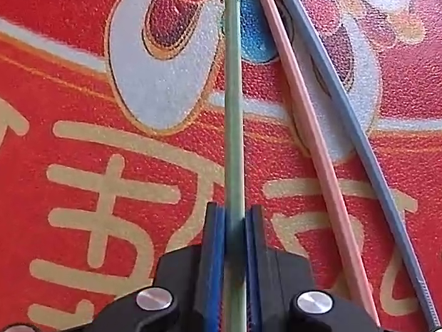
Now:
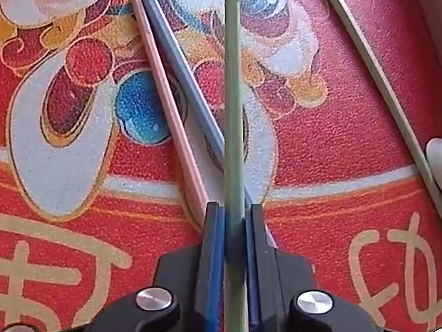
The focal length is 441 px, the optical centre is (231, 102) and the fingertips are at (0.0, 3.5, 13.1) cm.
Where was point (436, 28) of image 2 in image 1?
out of view
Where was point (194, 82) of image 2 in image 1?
[302, 7]
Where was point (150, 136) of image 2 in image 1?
[257, 56]
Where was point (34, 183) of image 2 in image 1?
[133, 95]
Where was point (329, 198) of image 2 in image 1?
[430, 134]
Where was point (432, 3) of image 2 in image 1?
out of view
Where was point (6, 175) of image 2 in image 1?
[102, 85]
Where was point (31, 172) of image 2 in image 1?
[130, 83]
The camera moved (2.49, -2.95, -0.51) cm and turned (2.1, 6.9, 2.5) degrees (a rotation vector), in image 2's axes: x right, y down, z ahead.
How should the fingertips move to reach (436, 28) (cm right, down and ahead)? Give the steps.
Same point in image 1: out of view, so can't triangulate
Estimated depth ≈ 30.2 cm
Right of the camera ≈ 15.4 cm
Down from the camera ≈ -5.6 cm
Offset = (right, down, depth) - fingertips = (15.4, -5.6, 30.2) - (0.0, 3.5, 13.1) = (15.4, -9.1, 17.1) cm
Between the fingers? no
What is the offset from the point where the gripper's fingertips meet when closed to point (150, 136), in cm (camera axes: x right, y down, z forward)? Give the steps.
Same point in image 1: (257, 56)
Lens distortion: small
Without the rotation = (257, 56) rotated by (-2.1, -6.9, -2.5) degrees = (202, 72)
Shift in y = 72 - 136 = -64 px
Pixels from centre = 72 - 102 = -30 px
Depth = (focal length × move down - pixels from centre × move ahead) / shift = (441 × (-2.95) - (-30) × (-0.51)) / (-64) = (-1300.95 - 15.3) / (-64) = -1316.25 / (-64) = 20.6 cm
Right of the camera = (x - centre x) × depth / focal length = (150 - 231) × 20.6 / 441 = -3.8 cm
Down from the camera = (y - centre y) × depth / focal length = (136 - 102) × 20.6 / 441 = 1.6 cm
Offset = (right, down, depth) - fingertips = (-3.8, 1.6, 20.6) - (0.0, 3.5, 13.1) = (-3.8, -1.9, 7.5) cm
Between the fingers? no
